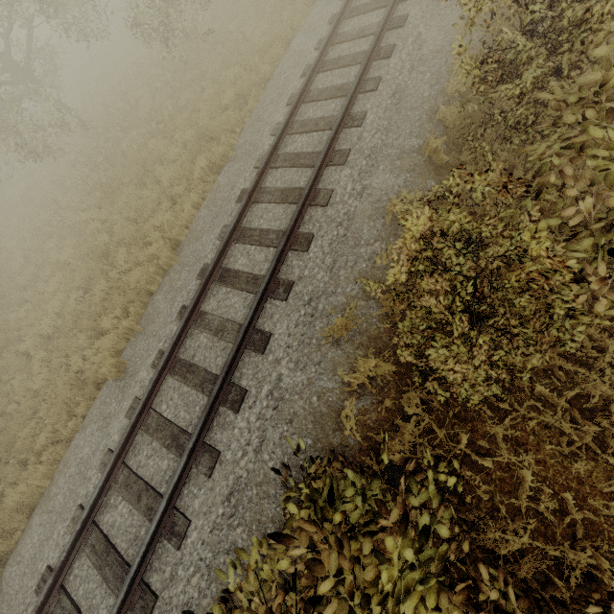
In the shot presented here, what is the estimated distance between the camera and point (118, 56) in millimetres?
18188

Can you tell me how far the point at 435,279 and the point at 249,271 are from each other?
15.0 feet

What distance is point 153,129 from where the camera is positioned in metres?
11.8

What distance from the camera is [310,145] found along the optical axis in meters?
7.04

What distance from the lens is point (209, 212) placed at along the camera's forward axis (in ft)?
26.0

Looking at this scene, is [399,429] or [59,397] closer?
[399,429]

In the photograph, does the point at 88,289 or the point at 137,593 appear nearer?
the point at 137,593

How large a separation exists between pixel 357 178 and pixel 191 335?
459 centimetres

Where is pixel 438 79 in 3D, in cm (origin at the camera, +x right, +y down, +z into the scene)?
(274, -473, 637)

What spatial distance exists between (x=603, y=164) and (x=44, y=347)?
12.2 metres

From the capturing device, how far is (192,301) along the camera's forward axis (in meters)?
6.30

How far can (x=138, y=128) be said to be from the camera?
12422mm

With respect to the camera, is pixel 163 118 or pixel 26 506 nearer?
pixel 26 506

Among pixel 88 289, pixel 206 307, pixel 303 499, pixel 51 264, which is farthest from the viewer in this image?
pixel 51 264

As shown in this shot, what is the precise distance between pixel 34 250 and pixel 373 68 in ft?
45.0

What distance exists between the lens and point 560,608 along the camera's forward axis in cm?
320

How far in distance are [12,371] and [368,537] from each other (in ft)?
39.7

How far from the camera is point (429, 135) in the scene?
5703 millimetres

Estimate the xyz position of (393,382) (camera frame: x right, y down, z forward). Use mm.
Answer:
(1371, 1189, 4848)

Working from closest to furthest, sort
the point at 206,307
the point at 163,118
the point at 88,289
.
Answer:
1. the point at 206,307
2. the point at 88,289
3. the point at 163,118

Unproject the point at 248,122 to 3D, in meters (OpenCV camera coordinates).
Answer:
(-1.71, -5.43, 9.02)

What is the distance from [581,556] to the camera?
3.27 m

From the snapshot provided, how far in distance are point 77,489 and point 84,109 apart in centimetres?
1981
